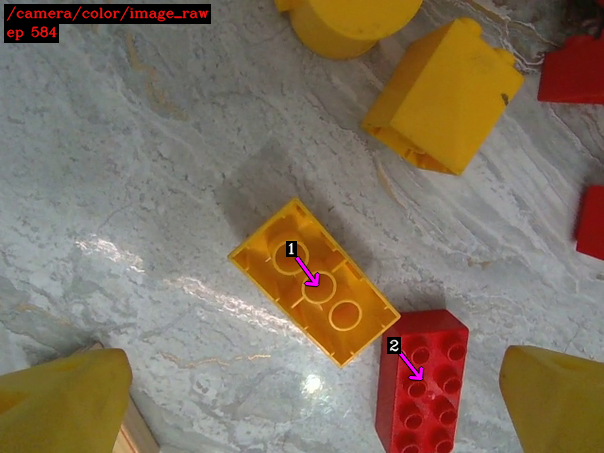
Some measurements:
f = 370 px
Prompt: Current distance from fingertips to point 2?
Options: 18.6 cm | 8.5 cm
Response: 8.5 cm

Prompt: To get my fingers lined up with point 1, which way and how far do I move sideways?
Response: 0.2 cm right.

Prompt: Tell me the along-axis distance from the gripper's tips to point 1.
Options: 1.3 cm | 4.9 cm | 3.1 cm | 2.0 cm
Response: 4.9 cm

